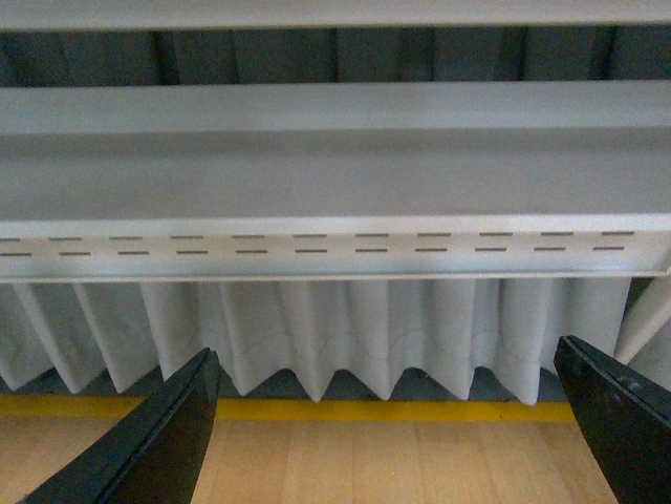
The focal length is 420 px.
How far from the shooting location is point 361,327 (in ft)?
2.496

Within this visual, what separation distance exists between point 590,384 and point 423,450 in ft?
2.359

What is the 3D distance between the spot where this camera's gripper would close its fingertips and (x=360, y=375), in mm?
716

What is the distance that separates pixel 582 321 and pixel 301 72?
611 mm

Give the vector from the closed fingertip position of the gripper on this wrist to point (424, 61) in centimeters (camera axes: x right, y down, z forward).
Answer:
(11.6, -29.7, 48.4)

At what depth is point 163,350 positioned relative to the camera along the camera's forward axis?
0.747 metres

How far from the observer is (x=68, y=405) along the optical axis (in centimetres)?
76.4

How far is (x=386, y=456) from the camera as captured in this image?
72.2cm

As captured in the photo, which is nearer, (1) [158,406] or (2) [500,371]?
(1) [158,406]

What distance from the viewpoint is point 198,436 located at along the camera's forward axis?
8.6 cm

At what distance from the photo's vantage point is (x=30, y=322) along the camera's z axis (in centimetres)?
84.1

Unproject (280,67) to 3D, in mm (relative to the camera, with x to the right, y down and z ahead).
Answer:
(-78, -266, 585)

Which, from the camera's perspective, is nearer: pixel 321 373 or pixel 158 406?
pixel 158 406

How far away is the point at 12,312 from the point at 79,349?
15.2cm

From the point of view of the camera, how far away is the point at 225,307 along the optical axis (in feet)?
2.406

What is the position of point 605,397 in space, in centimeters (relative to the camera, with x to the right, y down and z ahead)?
(5.3, 2.8, 8.1)

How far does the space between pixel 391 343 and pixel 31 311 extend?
0.675 meters

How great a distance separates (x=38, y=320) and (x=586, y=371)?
92.2cm

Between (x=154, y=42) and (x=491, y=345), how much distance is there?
2.488 feet

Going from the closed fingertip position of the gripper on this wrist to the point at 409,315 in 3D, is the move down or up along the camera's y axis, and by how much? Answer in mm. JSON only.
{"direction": "down", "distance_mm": 87}

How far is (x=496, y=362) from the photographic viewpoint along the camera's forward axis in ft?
2.616

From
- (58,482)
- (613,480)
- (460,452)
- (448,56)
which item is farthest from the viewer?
(460,452)

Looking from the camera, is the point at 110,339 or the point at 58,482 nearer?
the point at 58,482

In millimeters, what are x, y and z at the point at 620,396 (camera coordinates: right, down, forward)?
(53, 26, 77)

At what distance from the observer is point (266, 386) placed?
2.607ft

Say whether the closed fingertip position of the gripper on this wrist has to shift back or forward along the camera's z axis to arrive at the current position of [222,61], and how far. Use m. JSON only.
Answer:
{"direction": "forward", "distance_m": 0.485}

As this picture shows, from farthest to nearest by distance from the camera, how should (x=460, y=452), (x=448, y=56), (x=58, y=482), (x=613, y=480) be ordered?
(x=460, y=452) → (x=448, y=56) → (x=613, y=480) → (x=58, y=482)
